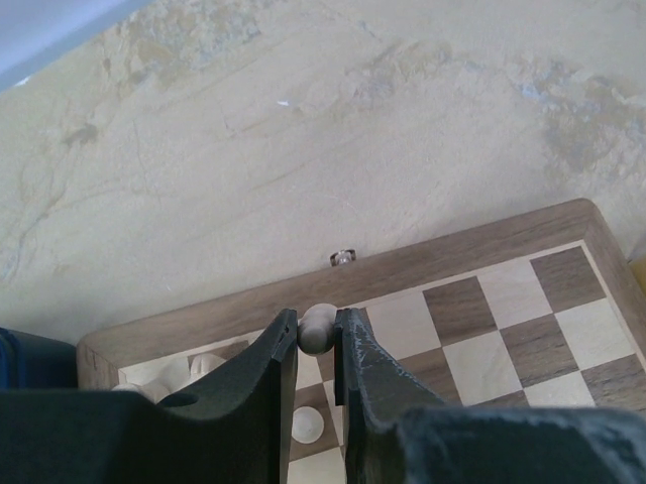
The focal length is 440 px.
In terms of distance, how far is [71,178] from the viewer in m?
0.286

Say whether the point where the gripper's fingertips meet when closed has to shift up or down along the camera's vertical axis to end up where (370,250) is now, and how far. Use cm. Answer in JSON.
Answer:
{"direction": "up", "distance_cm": 2.1}

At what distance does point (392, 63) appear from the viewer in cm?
30.9

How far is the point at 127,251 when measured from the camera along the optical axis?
0.871ft

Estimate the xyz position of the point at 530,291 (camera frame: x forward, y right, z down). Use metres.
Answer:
(0.220, 0.108, 0.026)

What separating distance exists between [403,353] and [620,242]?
0.515 ft

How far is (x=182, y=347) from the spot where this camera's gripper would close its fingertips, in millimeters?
103

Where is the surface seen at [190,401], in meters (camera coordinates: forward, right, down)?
(0.072, -0.022, 0.026)

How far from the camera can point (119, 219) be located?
274 millimetres

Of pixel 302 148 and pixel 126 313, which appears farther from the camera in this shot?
pixel 302 148

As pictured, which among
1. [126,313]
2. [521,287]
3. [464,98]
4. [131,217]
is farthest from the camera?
[464,98]

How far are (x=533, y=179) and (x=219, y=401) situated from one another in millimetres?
258

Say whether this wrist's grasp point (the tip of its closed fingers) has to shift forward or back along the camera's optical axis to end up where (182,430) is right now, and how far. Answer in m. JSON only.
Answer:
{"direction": "back", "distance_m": 0.105}

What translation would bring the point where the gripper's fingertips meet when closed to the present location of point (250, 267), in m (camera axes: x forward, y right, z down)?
(0.110, -0.043, -0.011)

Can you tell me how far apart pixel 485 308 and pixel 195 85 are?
242 mm

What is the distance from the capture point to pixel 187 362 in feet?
0.707

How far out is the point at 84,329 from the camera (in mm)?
250

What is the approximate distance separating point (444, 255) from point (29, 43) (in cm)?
33.3

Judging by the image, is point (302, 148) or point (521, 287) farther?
point (302, 148)

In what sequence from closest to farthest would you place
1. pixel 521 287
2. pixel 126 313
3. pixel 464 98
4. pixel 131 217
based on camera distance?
1. pixel 521 287
2. pixel 126 313
3. pixel 131 217
4. pixel 464 98

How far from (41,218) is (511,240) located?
0.281m

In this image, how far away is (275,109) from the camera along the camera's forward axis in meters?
0.298

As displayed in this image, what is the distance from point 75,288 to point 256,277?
0.106m

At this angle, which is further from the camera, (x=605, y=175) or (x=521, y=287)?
(x=605, y=175)

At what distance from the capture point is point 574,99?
29.2 cm

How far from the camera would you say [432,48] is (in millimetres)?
312

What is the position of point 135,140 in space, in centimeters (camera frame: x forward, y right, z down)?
(29.4, -12.4, -6.7)
